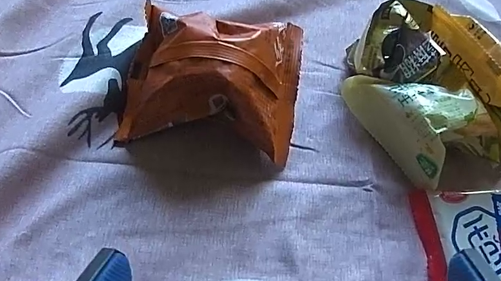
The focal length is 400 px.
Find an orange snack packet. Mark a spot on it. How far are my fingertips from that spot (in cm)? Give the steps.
Where the fingertips would meet: pixel (293, 245), depth ≈ 13.1 cm
Orange snack packet: pixel (197, 66), depth ≈ 16.9 cm
Ahead = object depth − fingertip depth = 16.9 − 13.1 = 3.8 cm
Right of the fingertips ≈ -4.2 cm
Down from the fingertips ≈ -6.9 cm
Distance = √(ahead² + right² + down²) = √(3.8² + (-4.2)² + (-6.9)²) = 8.9 cm
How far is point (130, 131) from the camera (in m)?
0.180
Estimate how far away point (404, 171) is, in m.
0.216
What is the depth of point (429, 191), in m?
0.206
